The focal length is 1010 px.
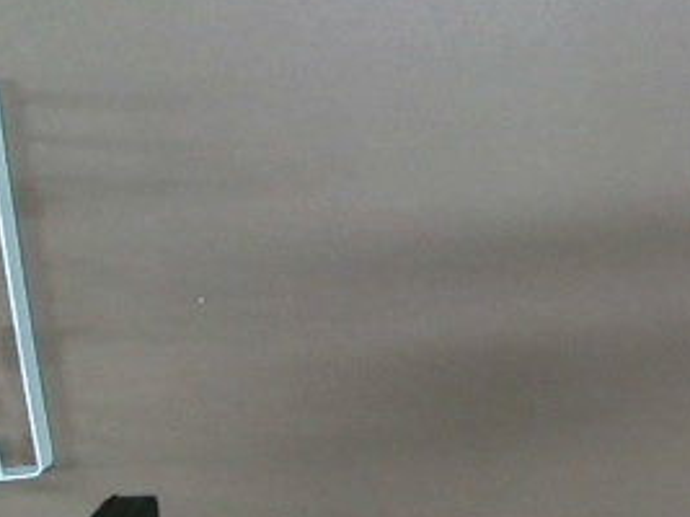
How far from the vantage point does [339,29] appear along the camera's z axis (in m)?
0.533

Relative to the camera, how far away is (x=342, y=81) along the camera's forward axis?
0.539m

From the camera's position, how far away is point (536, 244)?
1.764 ft

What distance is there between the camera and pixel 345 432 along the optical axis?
58.4 centimetres

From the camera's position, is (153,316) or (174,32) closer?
(174,32)

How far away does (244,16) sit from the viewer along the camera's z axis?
54.2 cm

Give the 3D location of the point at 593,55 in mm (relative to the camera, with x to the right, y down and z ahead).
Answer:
(130, -106, 509)

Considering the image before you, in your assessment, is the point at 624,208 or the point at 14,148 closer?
the point at 624,208

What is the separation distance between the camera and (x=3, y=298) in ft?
1.982

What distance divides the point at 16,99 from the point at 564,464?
362 mm

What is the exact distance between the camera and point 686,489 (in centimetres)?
55.1

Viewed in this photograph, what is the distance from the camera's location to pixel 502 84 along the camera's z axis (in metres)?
0.522

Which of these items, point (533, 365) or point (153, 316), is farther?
point (153, 316)

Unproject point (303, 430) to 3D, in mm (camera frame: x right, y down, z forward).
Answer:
(-20, 95, 588)

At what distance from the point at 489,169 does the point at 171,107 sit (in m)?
0.176

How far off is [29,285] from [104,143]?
0.303ft

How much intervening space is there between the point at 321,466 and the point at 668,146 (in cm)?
26.4

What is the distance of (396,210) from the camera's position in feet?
1.801

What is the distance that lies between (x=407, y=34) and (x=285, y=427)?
230mm

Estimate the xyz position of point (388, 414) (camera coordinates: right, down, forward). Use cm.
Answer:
(2.6, 8.6, 57.6)

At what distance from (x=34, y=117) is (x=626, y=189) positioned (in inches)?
12.78
